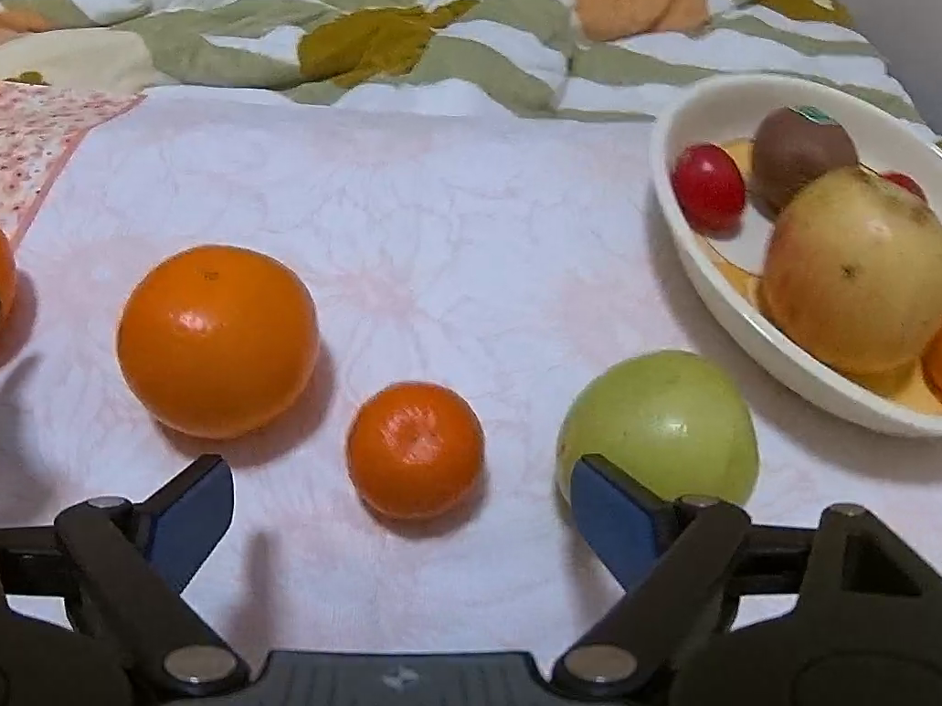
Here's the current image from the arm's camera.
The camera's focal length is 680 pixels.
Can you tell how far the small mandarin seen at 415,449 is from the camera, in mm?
Estimated at 170 millimetres.
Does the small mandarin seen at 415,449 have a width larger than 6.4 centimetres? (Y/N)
N
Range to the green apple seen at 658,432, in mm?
155 millimetres or so.
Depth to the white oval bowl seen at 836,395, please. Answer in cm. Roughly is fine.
It's 18 centimetres away.
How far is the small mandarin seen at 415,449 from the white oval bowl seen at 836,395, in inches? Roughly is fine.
Around 5 inches, point to point.
